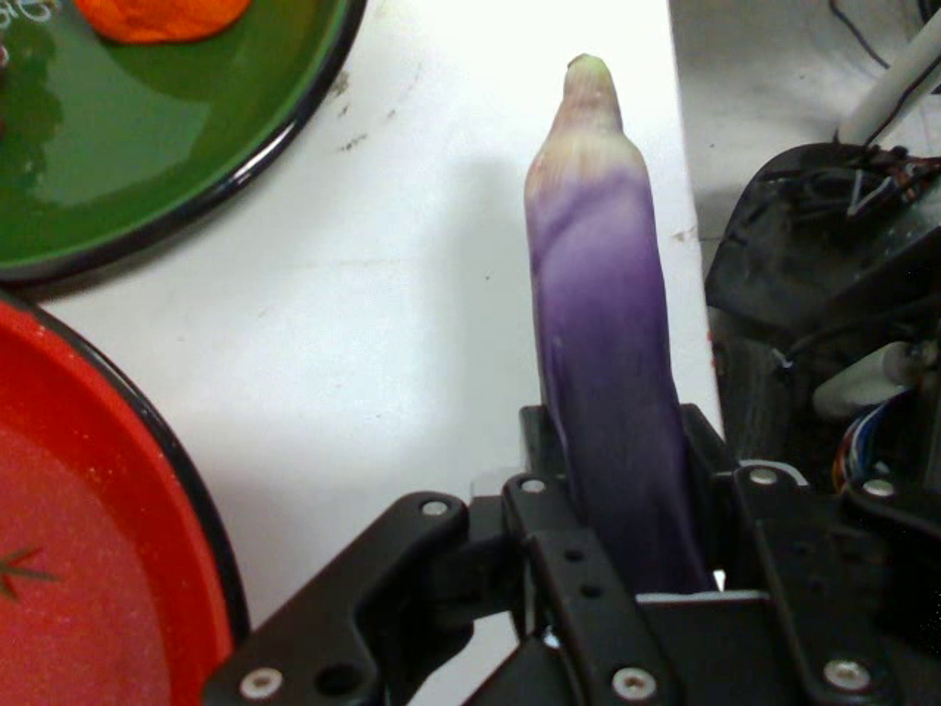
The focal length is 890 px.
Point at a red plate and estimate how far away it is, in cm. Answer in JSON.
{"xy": [88, 559], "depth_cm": 24.3}
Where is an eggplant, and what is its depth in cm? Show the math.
Position in the image: (603, 325)
Endpoints: (535, 339), (666, 319)
Size in the image = √((666 - 535)² + (339 - 319)²) = 133 px
Physical size ≈ 2.7 cm
Distance from the camera = focal length × physical size / size in the image = 890 × 2.7 / 133 = 18.1 cm
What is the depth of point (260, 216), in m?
0.27
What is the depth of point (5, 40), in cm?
27.7
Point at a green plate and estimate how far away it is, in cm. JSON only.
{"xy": [178, 147], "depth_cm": 27.0}
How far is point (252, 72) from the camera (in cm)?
27.3
